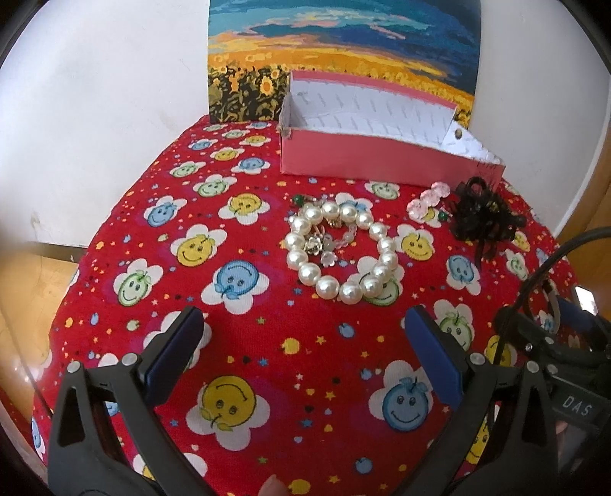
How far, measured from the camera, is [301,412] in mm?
87

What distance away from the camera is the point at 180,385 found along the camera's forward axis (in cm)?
8.9

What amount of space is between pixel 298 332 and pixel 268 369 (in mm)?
25

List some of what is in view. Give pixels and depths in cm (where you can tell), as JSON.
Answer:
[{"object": "pearl bracelet", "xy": [342, 252]}, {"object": "red smiley-print tablecloth", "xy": [267, 336], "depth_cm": 11.3}, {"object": "black feathered hair clip", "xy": [483, 218], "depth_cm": 14.9}, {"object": "sunflower painting", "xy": [344, 50], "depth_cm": 27.3}, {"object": "pink box", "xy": [386, 143], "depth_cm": 18.7}]

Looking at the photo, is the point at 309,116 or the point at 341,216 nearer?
the point at 341,216

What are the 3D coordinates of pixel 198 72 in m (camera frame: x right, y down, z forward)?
(-0.195, -0.322, 0.323)

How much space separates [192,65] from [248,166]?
0.307 m

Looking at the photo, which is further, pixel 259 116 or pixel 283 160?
pixel 259 116

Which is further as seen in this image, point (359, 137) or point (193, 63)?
point (193, 63)

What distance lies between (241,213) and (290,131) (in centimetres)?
8.1

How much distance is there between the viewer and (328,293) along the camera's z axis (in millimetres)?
128

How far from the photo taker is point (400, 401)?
0.088 m

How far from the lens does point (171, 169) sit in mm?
227

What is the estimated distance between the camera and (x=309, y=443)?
0.248 feet

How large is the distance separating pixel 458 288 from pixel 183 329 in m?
0.167

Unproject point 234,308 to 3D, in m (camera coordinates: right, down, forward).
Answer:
(-0.037, 0.036, 0.124)

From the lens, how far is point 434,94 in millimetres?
306

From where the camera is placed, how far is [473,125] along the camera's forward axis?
0.373 meters
